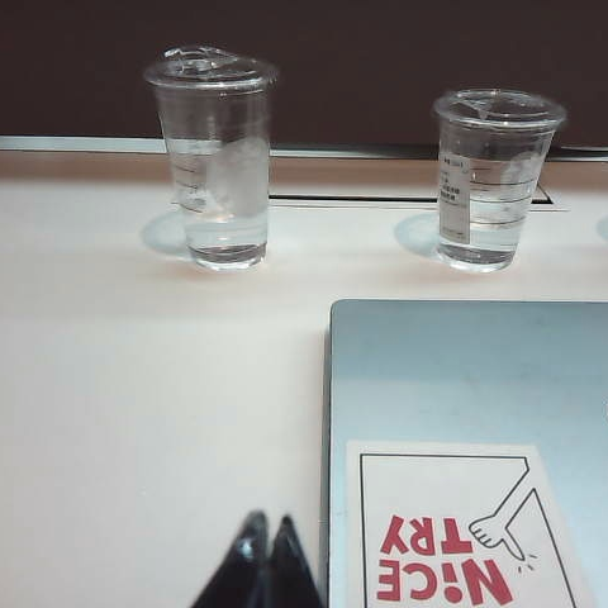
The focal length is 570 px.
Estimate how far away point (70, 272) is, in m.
0.46
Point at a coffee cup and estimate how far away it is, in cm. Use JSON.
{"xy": [494, 176], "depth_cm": 41.5}
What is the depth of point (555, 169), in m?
0.68
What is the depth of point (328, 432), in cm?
29.8
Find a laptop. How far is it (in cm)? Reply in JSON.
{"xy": [522, 379], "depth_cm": 32.0}
